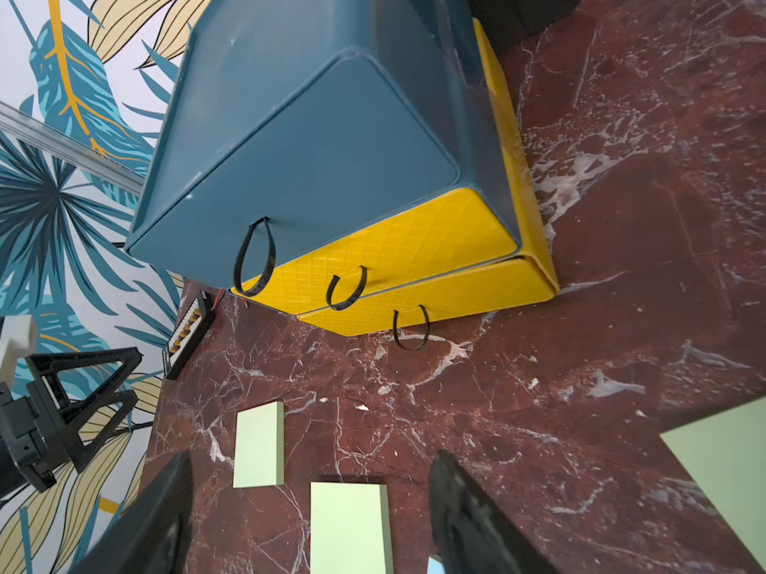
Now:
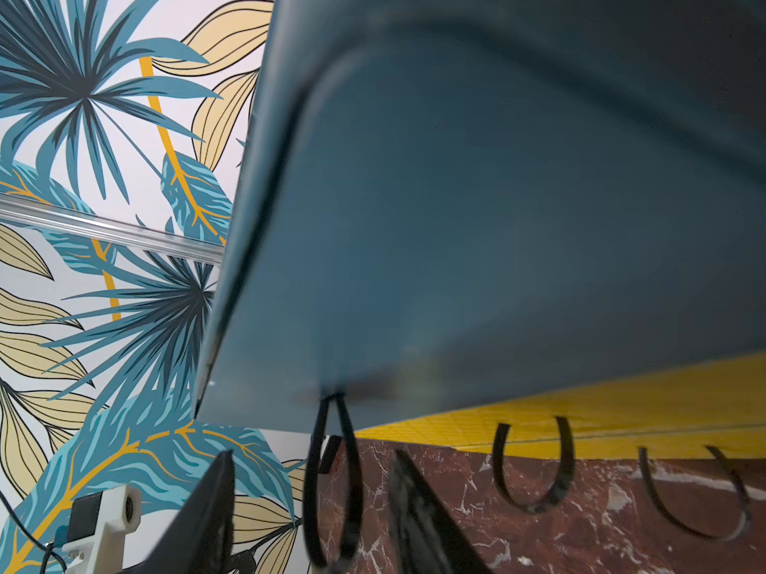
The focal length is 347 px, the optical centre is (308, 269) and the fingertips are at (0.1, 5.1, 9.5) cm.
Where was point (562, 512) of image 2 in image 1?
[350, 366]
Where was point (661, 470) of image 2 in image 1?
[402, 334]
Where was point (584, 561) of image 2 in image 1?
[356, 390]
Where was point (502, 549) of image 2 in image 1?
[311, 397]
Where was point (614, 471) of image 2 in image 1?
[381, 338]
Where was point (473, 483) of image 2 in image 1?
[301, 361]
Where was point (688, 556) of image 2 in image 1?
[403, 373]
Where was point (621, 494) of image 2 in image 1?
[382, 350]
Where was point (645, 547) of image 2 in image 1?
[386, 374]
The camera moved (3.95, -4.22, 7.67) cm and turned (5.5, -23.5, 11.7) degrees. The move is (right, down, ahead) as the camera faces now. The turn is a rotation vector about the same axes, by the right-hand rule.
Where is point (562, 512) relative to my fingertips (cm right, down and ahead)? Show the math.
Same point in image 1: (350, 366)
Lens distortion: small
With the camera's turn undone = (350, 366) rotated by (-5.5, 23.5, -11.7) degrees = (544, 394)
Parallax in y = 394 − 512 = -118 px
Pixels from centre = 394 − 269 = 125 px
Depth = (focal length × move down − pixels from centre × move ahead) / parallax = (347 × (-4.22) − 125 × 7.67) / (-118) = (-1464.34 − 958.75) / (-118) = -2423.09 / (-118) = 20.5 cm
Right of the camera ≈ 15.1 cm
Down from the camera ≈ 13.4 cm
Offset = (right, down, depth) − fingertips = (15.1, 13.4, 20.5) − (0.1, 5.1, 9.5) = (15.0, 8.3, 11.0) cm
Is that point where the fingertips would close? no
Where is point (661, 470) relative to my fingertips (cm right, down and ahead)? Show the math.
Same point in image 1: (402, 334)
Lens distortion: small
With the camera's turn undone = (402, 334) rotated by (-5.5, 23.5, -11.7) degrees = (610, 347)
Parallax in y = 347 − 470 = -123 px
Pixels from centre = 347 − 269 = 78 px
Depth = (focal length × move down − pixels from centre × move ahead) / parallax = (347 × (-4.22) − 78 × 7.67) / (-123) = (-1464.34 − 598.26) / (-123) = -2062.6 / (-123) = 16.8 cm
Right of the camera ≈ 17.2 cm
Down from the camera ≈ 9.1 cm
Offset = (right, down, depth) − fingertips = (17.2, 9.1, 16.8) − (0.1, 5.1, 9.5) = (17.1, 4.0, 7.3) cm
Is that point where the fingertips would close? no
